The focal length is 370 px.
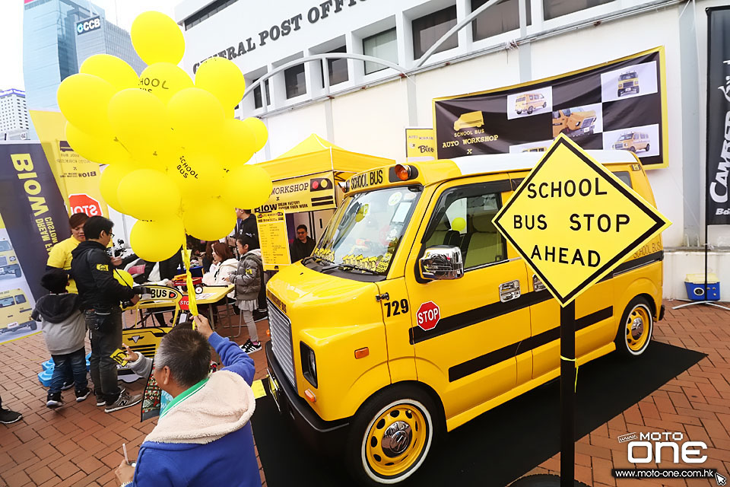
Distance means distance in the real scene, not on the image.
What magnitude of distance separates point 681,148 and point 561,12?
12.7ft

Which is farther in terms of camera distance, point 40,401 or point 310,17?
point 310,17

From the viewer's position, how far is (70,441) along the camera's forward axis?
3736mm

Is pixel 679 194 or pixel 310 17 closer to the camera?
pixel 679 194

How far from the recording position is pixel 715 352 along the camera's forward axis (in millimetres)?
4398

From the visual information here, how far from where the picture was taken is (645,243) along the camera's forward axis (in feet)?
4.99

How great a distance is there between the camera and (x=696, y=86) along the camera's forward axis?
20.5ft

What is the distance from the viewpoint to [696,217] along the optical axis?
6.50 metres

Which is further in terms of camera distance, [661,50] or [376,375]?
[661,50]

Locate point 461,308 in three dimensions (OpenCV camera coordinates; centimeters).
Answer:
(74, 49, 279)

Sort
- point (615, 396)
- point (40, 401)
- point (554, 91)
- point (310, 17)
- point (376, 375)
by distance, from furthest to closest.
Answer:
point (310, 17)
point (554, 91)
point (40, 401)
point (615, 396)
point (376, 375)

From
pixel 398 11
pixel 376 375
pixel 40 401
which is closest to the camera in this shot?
pixel 376 375

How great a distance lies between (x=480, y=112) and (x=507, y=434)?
22.3 ft

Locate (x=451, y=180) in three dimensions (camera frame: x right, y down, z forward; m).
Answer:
(0.68, -0.49, 2.90)

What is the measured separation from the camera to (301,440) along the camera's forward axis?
334cm

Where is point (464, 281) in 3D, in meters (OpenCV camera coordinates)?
(0.76, 0.29, 2.81)

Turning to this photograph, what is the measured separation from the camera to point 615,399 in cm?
355

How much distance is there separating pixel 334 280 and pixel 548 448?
2.20m

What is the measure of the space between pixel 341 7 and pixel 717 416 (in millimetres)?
12266

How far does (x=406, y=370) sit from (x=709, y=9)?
24.1 ft

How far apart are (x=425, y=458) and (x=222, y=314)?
700 cm

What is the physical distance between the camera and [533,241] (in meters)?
1.94

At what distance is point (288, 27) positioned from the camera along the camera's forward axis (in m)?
12.4
